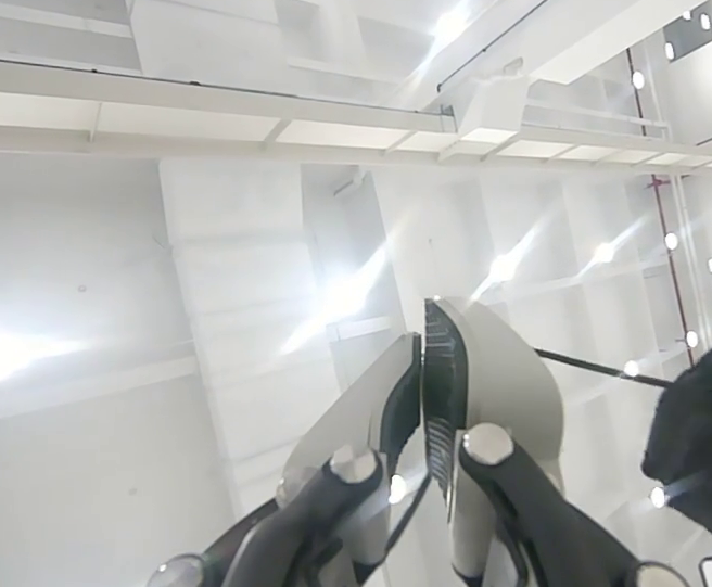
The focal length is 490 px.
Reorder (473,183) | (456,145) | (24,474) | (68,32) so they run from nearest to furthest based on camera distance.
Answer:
1. (24,474)
2. (68,32)
3. (456,145)
4. (473,183)

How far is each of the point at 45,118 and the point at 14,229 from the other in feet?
4.08

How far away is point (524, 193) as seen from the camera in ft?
26.32

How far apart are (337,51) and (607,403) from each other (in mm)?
6985

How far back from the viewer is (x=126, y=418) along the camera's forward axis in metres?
5.69

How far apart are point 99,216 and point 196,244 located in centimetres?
102.2

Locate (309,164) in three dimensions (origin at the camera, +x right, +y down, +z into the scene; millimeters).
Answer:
(-550, -1711, 6854)

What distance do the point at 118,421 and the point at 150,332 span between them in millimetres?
1033

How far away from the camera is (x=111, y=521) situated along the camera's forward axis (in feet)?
17.89

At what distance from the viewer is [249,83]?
6338 mm

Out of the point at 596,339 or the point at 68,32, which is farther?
the point at 596,339

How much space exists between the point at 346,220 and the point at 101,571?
16.510 feet

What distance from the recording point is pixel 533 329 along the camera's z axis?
7.65 metres

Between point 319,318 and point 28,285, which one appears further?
point 319,318

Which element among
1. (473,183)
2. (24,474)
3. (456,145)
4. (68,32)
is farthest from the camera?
(473,183)

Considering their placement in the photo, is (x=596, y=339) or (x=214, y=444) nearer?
(x=214, y=444)

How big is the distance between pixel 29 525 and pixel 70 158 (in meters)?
3.86

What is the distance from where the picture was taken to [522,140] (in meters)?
6.98

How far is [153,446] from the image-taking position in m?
5.74

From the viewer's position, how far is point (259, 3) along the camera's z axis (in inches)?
261.41

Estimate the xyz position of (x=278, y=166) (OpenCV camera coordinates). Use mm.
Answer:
(-945, -1629, 6698)

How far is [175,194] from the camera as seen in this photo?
6137 millimetres

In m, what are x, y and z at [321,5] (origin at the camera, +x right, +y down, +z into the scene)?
(-0.379, -3.852, 6.976)
